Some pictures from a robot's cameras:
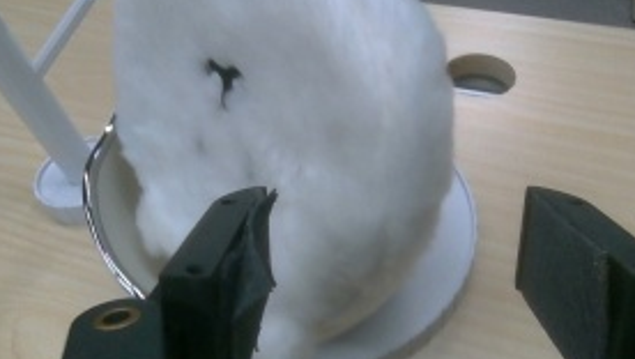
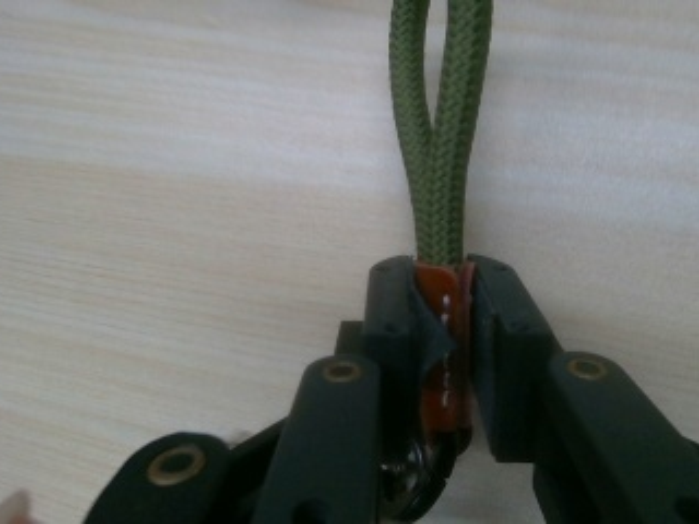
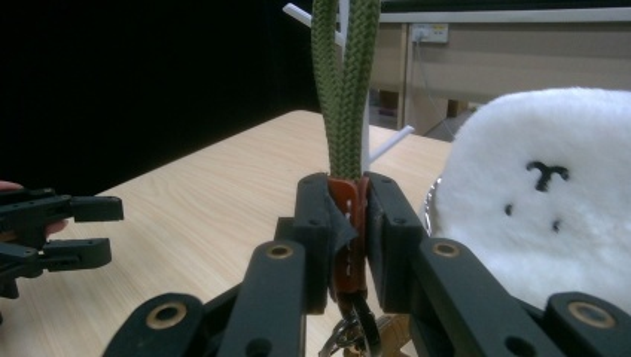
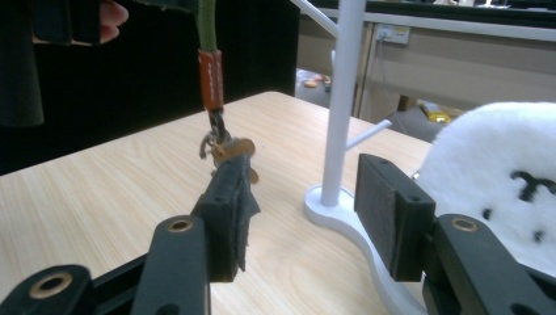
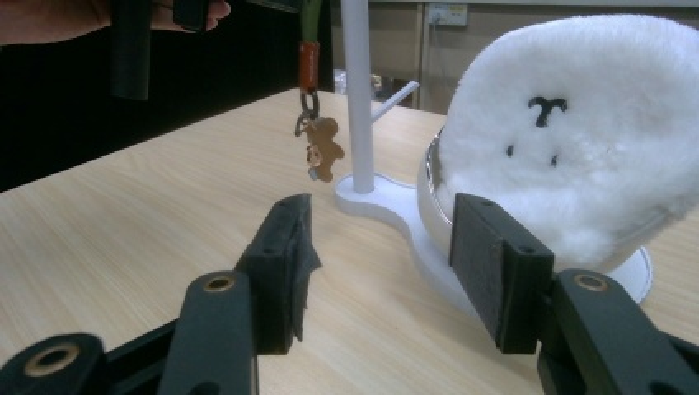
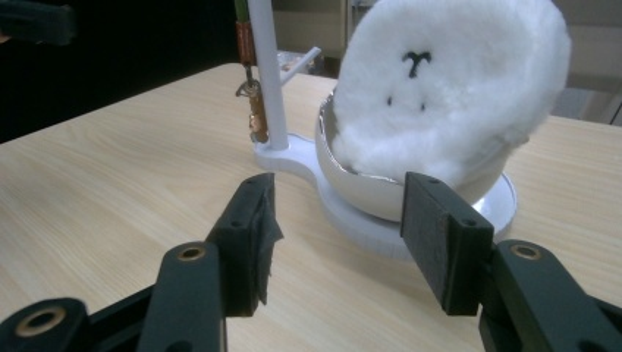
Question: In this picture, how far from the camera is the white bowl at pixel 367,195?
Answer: 20.6 cm.

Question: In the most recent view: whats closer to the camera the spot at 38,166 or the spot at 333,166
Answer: The spot at 333,166.

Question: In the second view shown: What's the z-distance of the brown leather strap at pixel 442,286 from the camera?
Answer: 8.7 cm.

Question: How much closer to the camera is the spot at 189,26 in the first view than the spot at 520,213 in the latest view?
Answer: 10.5 cm.

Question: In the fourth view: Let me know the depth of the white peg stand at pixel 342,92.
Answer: 24.8 cm.

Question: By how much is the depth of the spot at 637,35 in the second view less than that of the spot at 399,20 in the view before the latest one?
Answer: 142.1 cm.

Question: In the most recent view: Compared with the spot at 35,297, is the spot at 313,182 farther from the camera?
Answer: Yes.

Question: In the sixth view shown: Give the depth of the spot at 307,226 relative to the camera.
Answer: 26.1 cm.

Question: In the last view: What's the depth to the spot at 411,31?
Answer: 19.6 cm.

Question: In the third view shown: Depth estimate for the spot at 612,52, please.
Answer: 106.6 cm.

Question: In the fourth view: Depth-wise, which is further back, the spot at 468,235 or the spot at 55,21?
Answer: The spot at 55,21.

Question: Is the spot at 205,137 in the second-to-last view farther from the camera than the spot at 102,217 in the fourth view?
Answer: Yes.

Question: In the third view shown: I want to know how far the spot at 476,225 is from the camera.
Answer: 20.8 cm.

